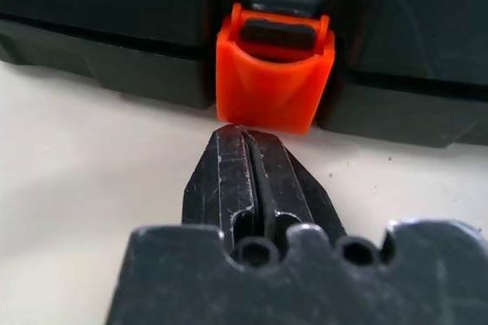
Compared to 38 millimetres, is the small orange latch at (x=271, y=80) wider?
no

